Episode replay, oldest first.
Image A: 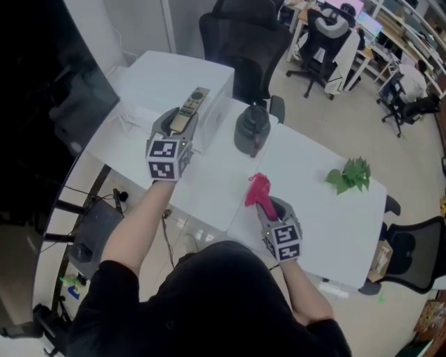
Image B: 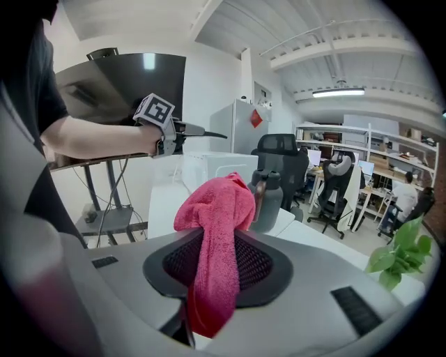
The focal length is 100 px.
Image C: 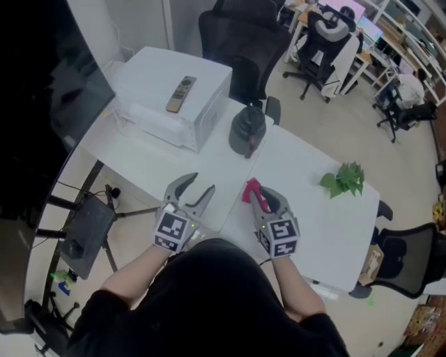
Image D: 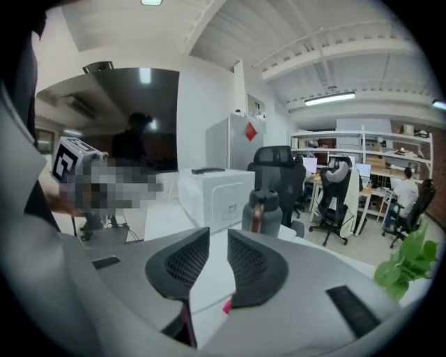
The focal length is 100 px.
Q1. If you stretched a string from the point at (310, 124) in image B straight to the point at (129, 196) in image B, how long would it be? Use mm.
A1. About 4221 millimetres

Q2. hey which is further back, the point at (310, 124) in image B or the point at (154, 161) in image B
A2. The point at (310, 124) in image B

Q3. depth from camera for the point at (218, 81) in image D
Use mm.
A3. About 1310 millimetres

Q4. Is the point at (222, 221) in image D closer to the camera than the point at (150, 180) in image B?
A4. Yes

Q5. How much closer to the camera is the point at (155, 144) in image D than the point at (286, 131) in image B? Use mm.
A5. 1828 millimetres

